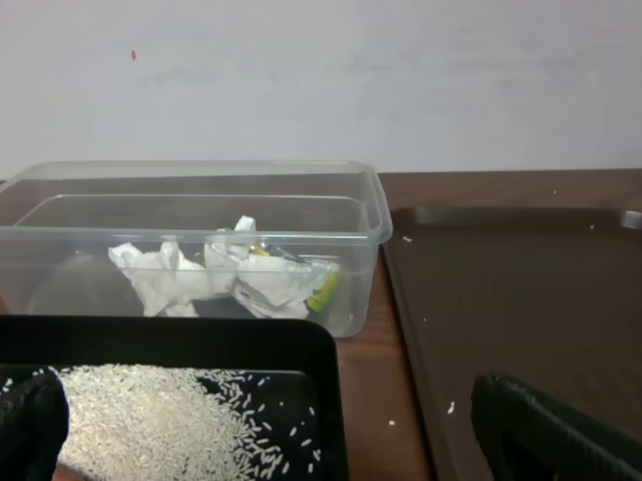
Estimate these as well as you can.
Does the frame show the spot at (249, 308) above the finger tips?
Yes.
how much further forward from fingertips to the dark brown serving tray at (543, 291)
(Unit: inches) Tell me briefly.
It's 9.7in.
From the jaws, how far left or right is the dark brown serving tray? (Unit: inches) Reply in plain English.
Roughly 9.5in to the right for the dark brown serving tray.
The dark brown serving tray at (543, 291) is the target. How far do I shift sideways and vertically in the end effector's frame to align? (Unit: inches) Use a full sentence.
It's 9.5in to the right and 5.2in down in the gripper's frame.
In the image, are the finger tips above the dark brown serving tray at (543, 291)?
No.
